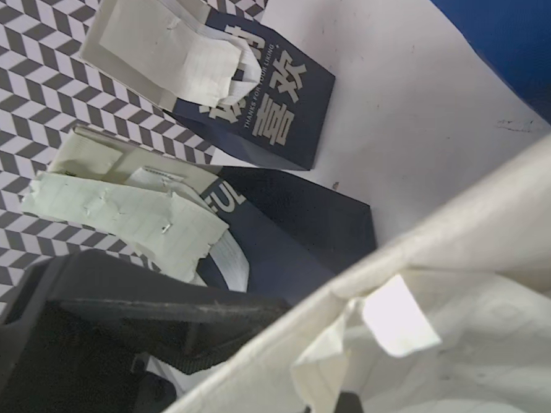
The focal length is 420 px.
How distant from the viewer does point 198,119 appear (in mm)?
418

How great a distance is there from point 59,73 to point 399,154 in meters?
0.49

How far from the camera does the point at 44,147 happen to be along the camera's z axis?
617 mm

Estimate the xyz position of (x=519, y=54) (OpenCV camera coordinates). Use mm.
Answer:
(149, -87, 239)

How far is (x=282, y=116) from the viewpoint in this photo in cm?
45.4

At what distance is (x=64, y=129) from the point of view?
0.62 m

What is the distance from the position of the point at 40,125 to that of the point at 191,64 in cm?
31.3

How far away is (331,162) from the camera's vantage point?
0.46 meters

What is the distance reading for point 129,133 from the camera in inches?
26.75

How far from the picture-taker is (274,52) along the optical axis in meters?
0.43

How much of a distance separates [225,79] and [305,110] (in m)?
0.11

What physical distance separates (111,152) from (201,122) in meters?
0.17

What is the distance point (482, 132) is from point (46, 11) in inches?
22.49

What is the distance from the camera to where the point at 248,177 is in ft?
0.99

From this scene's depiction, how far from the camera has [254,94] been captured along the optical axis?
1.403 feet

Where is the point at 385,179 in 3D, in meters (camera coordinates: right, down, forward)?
(0.109, -0.025, 0.397)

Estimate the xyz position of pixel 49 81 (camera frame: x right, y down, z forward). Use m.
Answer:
(-0.317, -0.167, 0.594)

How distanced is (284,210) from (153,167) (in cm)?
9.9
